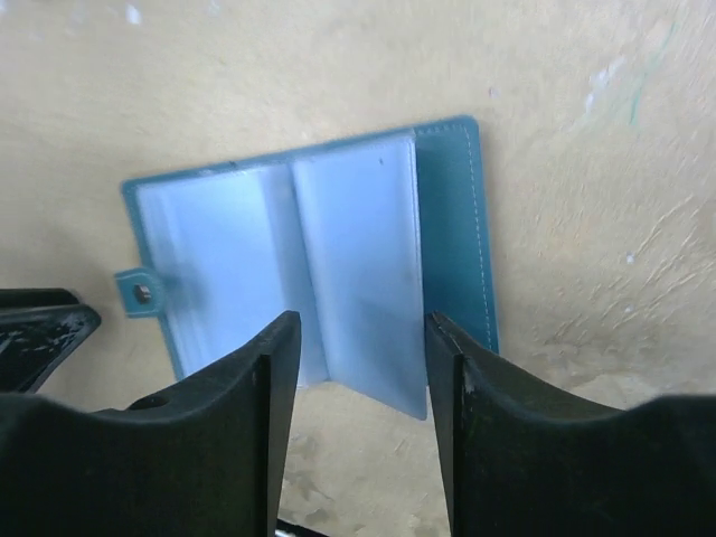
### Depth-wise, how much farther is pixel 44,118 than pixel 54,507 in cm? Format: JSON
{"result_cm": 16.8}

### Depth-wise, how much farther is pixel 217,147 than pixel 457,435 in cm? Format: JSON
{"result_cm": 9.2}

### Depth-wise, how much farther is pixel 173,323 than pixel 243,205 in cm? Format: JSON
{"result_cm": 2.7}

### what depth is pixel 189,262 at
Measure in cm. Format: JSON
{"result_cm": 19.3}

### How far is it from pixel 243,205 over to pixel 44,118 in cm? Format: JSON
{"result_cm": 11.6}

